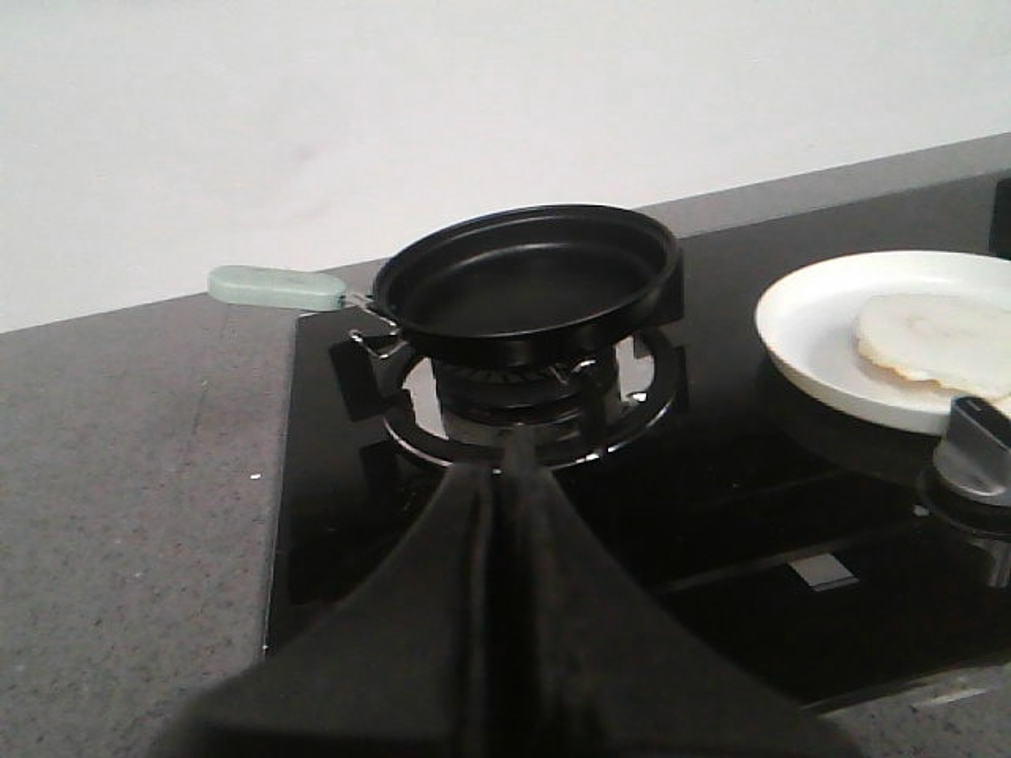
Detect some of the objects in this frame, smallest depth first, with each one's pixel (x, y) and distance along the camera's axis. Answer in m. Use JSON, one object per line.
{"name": "silver stove knob", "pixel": [972, 460], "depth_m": 0.325}
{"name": "black gas stove", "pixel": [792, 534], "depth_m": 0.335}
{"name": "flatbread", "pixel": [951, 341], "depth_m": 0.405}
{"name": "black frying pan", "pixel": [556, 283], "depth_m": 0.453}
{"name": "white plate", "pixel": [806, 319], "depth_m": 0.469}

